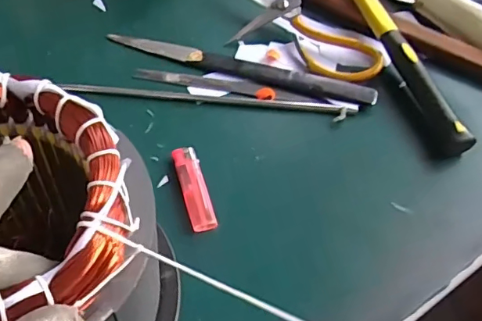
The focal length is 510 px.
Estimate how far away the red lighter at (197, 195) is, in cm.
42.2
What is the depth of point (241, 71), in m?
0.49
